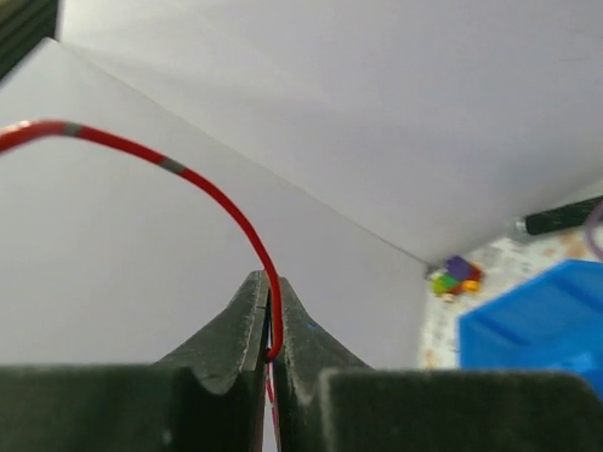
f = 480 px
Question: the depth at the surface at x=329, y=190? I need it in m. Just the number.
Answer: 1.063

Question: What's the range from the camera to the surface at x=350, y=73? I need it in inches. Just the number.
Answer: 32.6

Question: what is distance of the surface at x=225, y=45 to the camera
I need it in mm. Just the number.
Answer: 847

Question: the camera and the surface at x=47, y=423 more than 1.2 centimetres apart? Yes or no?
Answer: Yes

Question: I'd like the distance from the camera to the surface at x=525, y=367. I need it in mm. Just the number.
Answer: 753

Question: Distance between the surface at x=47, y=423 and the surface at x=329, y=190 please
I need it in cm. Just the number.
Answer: 104.0

